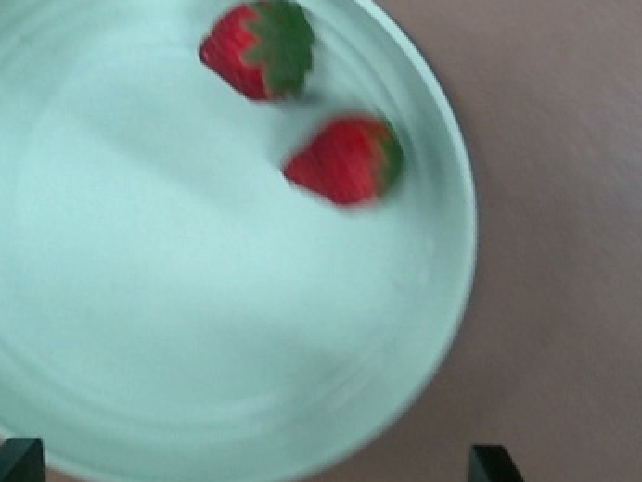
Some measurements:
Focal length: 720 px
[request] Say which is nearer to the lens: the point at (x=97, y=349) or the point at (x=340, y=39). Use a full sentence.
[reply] Of the point at (x=97, y=349) and the point at (x=340, y=39), the shallower in depth is the point at (x=340, y=39).
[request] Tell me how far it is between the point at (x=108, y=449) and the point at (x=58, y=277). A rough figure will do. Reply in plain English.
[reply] Straight-line distance, the point at (x=108, y=449) to the point at (x=58, y=277): 7 centimetres.
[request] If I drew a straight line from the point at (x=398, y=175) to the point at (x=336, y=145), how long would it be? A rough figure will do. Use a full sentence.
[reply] The segment joining the point at (x=398, y=175) and the point at (x=336, y=145) has a length of 2 centimetres.
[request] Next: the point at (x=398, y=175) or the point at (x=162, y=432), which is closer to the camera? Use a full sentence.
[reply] Depth-wise, of the point at (x=398, y=175) and the point at (x=162, y=432), the nearer is the point at (x=398, y=175).
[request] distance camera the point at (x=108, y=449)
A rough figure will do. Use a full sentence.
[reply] The point at (x=108, y=449) appears at a camera distance of 27 centimetres.
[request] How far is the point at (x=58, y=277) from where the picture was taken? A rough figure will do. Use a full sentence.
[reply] The distance from the camera to the point at (x=58, y=277) is 26 centimetres.
